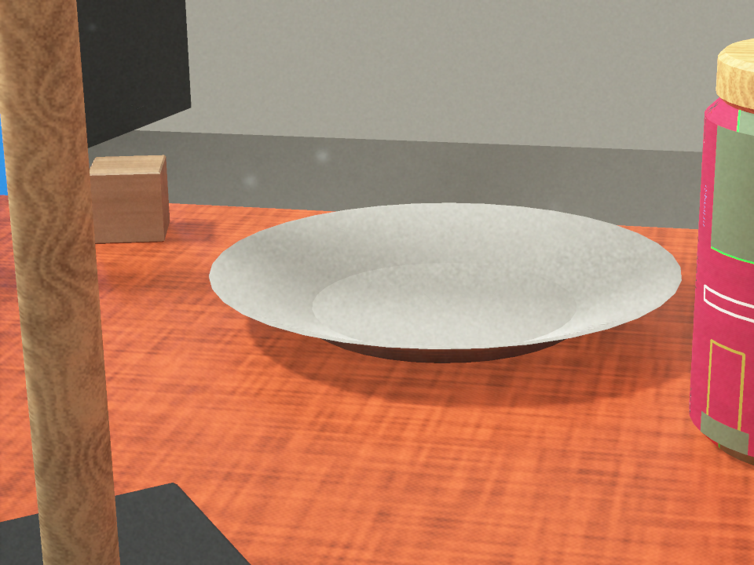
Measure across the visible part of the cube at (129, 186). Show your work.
Actual size ~ 4.4 cm
Opposite edges: (128, 156), (131, 243)
Apparent size = sqrt((131 - 128)**2 + (243 - 156)**2) = 87 px
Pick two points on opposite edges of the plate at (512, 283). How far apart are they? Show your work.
Actual size ~ 18.5 cm
Opposite edges: (210, 283), (679, 283)
Apparent size = 679 - 210 = 469 px
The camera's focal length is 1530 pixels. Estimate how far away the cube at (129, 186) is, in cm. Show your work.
Depth = focal length * actual size / apparent size = 1530 * 4.4 / 87 = 77.4 cm
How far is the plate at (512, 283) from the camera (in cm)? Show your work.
Depth = focal length * actual size / apparent size = 1530 * 18.5 / 469 = 60.4 cm
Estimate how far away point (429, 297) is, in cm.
63.6
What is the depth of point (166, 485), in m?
0.45
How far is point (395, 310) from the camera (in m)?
0.62
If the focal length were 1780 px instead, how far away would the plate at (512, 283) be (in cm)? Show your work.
Depth = focal length * actual size / apparent size = 1780 * 18.5 / 469 = 70.2 cm
